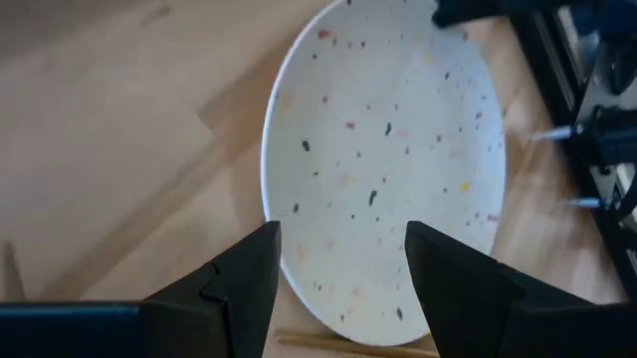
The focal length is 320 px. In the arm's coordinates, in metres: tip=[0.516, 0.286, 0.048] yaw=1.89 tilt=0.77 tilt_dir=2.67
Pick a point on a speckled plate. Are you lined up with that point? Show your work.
Speckled plate: pixel (383, 152)
Going straight down, the gripper lands at: (273, 237)
Gap right in the image ~ 0.070 m
Gap up in the image ~ 0.052 m
Image right, in the arm's axes = (cos(yaw), sin(yaw)) = (cos(1.89), sin(1.89)) = (-0.314, 0.949)
Image up, in the arm's axes = (-sin(yaw), cos(yaw)) = (-0.949, -0.314)
Move = gap right * image right + gap up * image up = 0.070 * (-0.314, 0.949) + 0.052 * (-0.949, -0.314) = (-0.071, 0.050) m
Target = tip + move = (0.516, 0.286) + (-0.071, 0.050) = (0.445, 0.336) m
Distance to move = sqrt((-0.071)**2 + 0.050**2) = 0.087 m
Lined up (within 0.02 m)? 0.087 >= 0.02, so no
